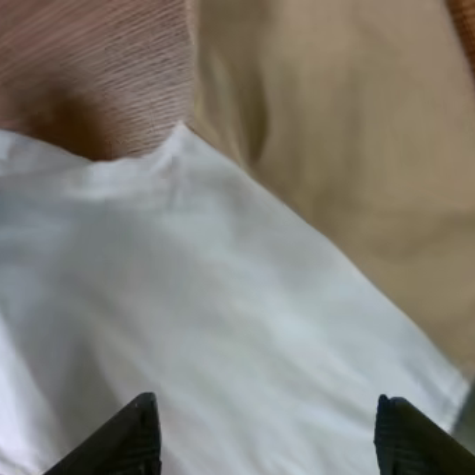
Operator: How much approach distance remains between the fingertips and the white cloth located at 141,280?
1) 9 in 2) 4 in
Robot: 2
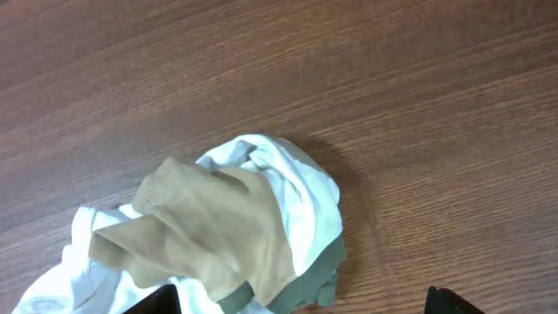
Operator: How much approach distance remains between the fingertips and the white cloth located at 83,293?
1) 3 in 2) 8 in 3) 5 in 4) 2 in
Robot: 3
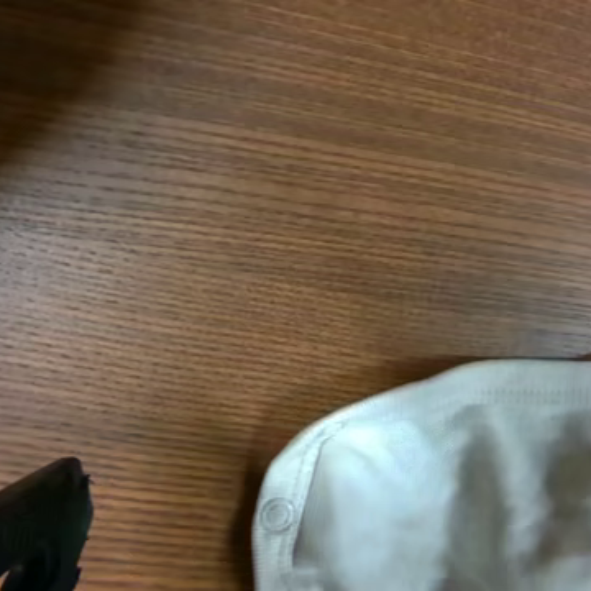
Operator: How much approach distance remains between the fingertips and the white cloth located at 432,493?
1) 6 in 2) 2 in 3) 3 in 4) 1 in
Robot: 2
